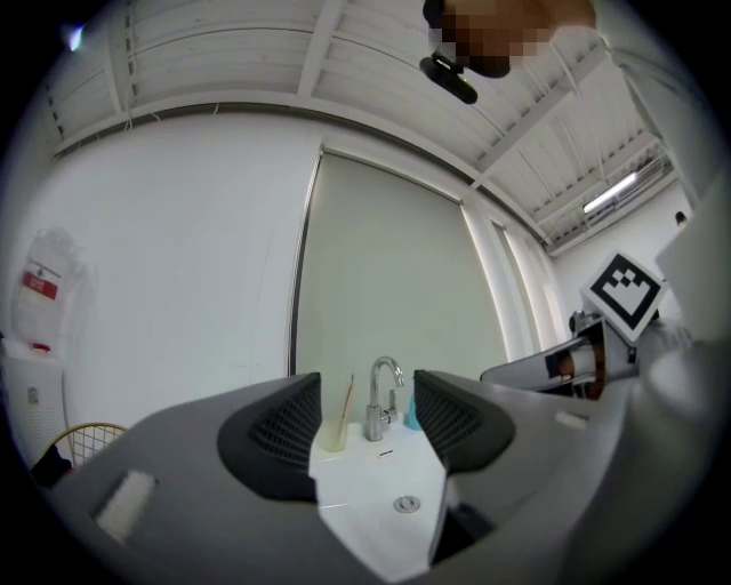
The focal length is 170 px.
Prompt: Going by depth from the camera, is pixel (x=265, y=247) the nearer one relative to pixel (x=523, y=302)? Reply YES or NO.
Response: YES

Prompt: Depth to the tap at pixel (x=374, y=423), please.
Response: 0.433 m

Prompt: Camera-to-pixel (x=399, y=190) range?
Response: 1.304 m

